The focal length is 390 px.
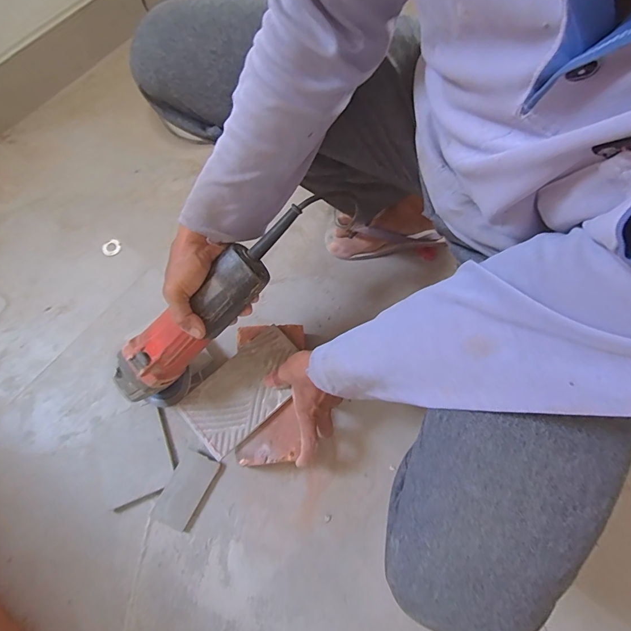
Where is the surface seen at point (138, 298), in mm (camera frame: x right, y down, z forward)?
(-284, -28, 625)

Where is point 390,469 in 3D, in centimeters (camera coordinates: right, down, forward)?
(10.4, 21.3, 53.9)

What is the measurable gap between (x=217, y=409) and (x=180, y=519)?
0.15 metres

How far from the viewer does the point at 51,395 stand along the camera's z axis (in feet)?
1.87

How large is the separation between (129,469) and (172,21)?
0.53 m

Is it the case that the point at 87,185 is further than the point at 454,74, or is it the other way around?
the point at 87,185

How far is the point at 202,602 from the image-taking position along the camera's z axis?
1.595 ft

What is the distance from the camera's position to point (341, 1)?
0.924 ft

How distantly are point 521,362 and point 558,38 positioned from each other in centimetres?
16.7

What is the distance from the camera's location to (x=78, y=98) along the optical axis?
29.78 inches

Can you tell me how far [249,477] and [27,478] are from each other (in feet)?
0.99

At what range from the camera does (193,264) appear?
39.3cm

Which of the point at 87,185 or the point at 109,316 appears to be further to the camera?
the point at 87,185

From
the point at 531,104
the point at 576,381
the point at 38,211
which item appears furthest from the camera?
the point at 38,211

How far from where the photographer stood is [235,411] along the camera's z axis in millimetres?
511

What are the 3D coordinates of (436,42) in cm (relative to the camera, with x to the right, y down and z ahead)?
(7.7, -17.4, 24.7)

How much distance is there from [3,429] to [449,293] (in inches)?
24.55

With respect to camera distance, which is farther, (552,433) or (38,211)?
(38,211)

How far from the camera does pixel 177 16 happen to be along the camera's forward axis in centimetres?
37.1

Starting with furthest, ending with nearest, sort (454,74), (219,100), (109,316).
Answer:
(109,316)
(219,100)
(454,74)

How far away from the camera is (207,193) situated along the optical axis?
0.38 meters

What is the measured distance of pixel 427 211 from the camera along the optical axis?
40.1 centimetres

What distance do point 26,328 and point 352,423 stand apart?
51.3 centimetres
